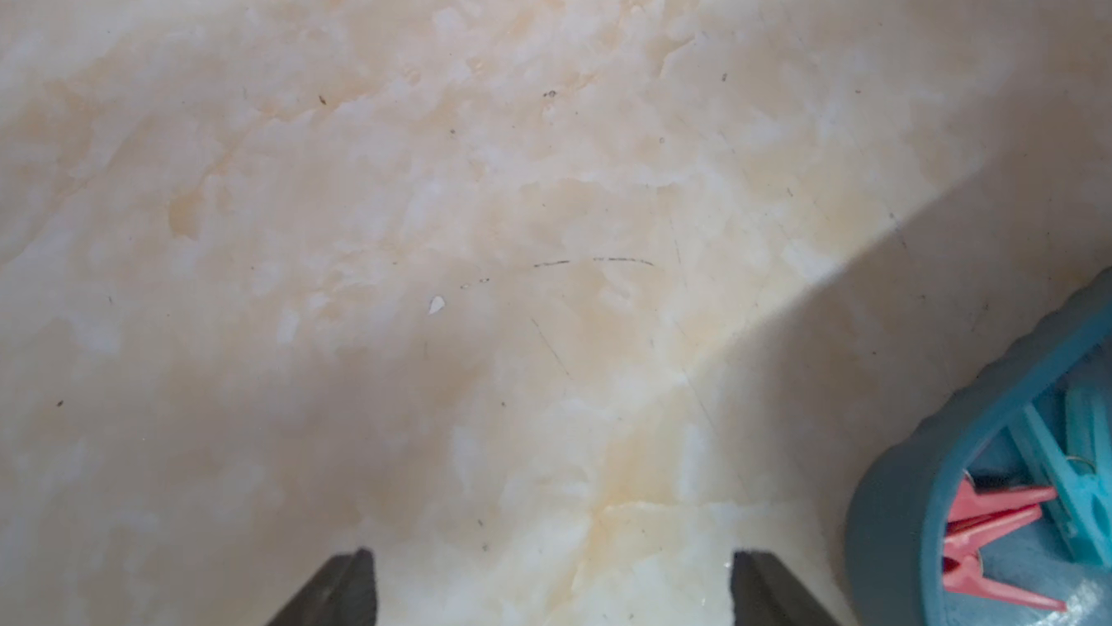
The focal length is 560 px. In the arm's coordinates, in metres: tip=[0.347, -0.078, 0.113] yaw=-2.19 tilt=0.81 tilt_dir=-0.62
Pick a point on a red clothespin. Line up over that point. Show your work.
Red clothespin: at (982, 516)
Spot straight below the gripper: (549, 530)
Error right in the image ≈ 0.143 m
Error up in the image ≈ 0.004 m
Image right, in the arm's axes = (cos(yaw), sin(yaw)) = (cos(-2.19), sin(-2.19)) = (-0.580, -0.814)
Image up, in the arm's axes = (-sin(yaw), cos(yaw)) = (0.814, -0.580)
Move = error right × image right + error up × image up = 0.143 × (-0.580, -0.814) + 0.004 × (0.814, -0.580) = (-0.080, -0.119) m
New position = tip + move = (0.347, -0.078) + (-0.080, -0.119) = (0.267, -0.197) m
Distance to move = √((-0.080)² + (-0.119)²) = 0.143 m
Lined up already (within 0.02 m)? 0.143 ≥ 0.02, so no
